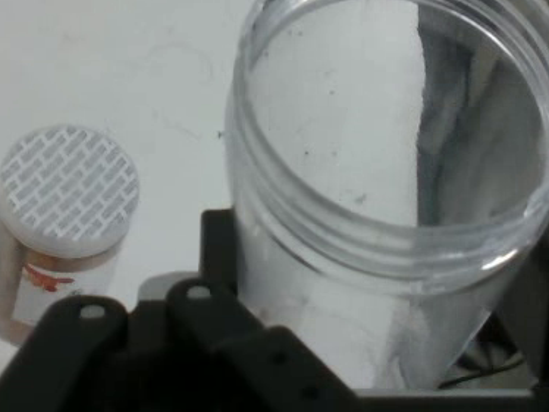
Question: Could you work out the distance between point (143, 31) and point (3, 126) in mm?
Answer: 134 millimeters

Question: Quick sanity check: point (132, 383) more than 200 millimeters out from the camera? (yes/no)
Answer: no

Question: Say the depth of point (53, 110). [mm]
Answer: 566 millimeters

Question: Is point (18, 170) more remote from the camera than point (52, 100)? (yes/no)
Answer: no

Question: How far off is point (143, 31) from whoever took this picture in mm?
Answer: 628 millimeters

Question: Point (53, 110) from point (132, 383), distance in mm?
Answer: 453 millimeters

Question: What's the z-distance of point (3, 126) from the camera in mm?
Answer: 547 millimeters

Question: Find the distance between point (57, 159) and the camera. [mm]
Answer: 406 millimeters

